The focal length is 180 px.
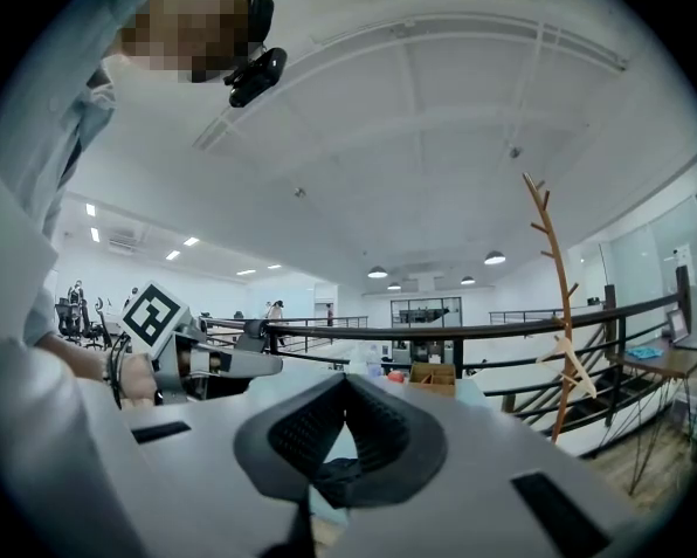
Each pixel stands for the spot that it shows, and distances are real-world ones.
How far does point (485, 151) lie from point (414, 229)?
2.753m

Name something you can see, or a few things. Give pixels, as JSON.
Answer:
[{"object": "umbrella", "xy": [331, 472]}]

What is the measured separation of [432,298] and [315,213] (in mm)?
5660

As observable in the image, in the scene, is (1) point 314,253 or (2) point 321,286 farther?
(2) point 321,286

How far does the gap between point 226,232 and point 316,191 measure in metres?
1.933

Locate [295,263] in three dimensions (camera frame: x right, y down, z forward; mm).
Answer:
(-1211, -350, 3901)

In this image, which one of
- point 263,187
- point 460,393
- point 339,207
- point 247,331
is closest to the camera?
point 460,393

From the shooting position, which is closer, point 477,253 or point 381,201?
point 381,201

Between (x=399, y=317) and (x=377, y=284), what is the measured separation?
1.651m

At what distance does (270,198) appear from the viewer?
122.43 inches

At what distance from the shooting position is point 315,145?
238.5 centimetres

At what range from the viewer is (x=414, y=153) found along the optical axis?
2.552 metres

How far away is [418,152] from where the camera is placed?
2525 millimetres

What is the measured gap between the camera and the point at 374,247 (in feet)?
18.875

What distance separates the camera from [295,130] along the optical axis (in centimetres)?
209.3

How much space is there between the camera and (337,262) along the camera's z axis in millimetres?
5344

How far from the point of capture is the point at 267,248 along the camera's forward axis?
10.586 feet

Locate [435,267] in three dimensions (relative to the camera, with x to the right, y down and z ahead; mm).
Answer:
(3516, -487, 6669)
